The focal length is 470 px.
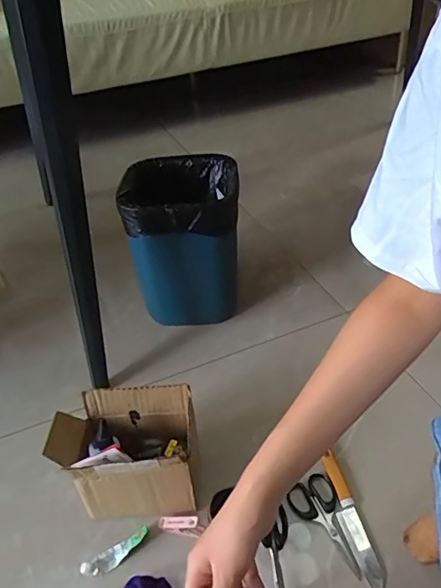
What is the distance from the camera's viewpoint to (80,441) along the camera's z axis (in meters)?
0.619

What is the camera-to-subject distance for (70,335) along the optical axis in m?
0.929

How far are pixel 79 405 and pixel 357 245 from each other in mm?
589

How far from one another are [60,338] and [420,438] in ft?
2.155

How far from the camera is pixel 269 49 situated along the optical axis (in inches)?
65.76

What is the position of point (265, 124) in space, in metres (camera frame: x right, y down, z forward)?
(0.168, -0.631, 1.722)

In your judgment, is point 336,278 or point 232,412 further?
point 336,278

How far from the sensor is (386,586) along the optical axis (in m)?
0.563

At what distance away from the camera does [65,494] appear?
0.685 metres

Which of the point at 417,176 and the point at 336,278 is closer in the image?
the point at 417,176

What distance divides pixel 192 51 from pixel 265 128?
0.373 m

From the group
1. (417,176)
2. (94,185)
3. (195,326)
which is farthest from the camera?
(94,185)

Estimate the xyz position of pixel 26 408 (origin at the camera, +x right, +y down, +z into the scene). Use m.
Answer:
(-0.327, 0.192, 0.796)

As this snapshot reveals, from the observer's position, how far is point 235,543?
0.397 metres

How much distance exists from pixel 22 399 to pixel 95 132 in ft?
3.053

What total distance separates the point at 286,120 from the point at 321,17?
1.200 feet

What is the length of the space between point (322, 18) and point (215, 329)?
132.9 cm

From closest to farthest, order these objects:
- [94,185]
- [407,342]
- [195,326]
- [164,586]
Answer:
1. [407,342]
2. [164,586]
3. [195,326]
4. [94,185]

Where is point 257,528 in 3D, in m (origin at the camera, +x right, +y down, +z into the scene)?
(0.031, 0.198, 0.403)

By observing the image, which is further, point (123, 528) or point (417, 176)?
point (123, 528)

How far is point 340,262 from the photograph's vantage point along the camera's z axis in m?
1.010

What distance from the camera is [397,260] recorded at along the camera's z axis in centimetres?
37.3

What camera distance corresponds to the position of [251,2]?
1487 mm
